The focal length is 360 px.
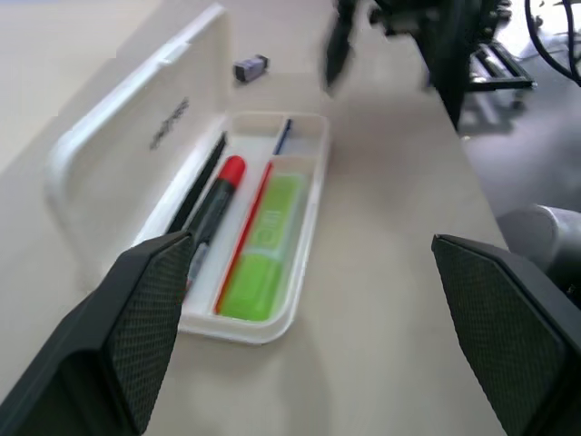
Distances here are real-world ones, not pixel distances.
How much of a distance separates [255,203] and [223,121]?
9.4 centimetres

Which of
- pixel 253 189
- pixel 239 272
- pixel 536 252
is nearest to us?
pixel 239 272

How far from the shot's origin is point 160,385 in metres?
0.08

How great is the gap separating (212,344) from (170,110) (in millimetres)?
127

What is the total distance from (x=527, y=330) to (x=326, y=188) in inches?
7.22

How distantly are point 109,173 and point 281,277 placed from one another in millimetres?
95

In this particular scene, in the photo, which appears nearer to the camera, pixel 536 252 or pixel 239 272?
pixel 239 272

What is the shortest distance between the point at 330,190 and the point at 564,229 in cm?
25.5

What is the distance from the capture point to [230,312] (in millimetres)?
169

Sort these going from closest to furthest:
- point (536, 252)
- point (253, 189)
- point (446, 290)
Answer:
point (446, 290) < point (253, 189) < point (536, 252)

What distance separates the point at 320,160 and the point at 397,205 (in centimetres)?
5.8

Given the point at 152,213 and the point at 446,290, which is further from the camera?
the point at 152,213

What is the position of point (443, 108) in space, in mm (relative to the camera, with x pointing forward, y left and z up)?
(299, -128, 94)

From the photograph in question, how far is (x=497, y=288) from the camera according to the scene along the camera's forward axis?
2.87 inches

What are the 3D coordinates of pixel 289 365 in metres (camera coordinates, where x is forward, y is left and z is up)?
(0.162, 0.001, -0.066)

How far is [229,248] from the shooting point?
211 millimetres

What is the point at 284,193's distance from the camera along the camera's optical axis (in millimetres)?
218

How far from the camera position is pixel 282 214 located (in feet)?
0.67

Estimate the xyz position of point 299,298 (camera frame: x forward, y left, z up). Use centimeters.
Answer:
(18.5, -0.4, -4.0)

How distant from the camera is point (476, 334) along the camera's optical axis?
8.1cm

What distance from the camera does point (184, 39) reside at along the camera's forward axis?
18.4cm

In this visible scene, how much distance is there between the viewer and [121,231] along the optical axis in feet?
0.59
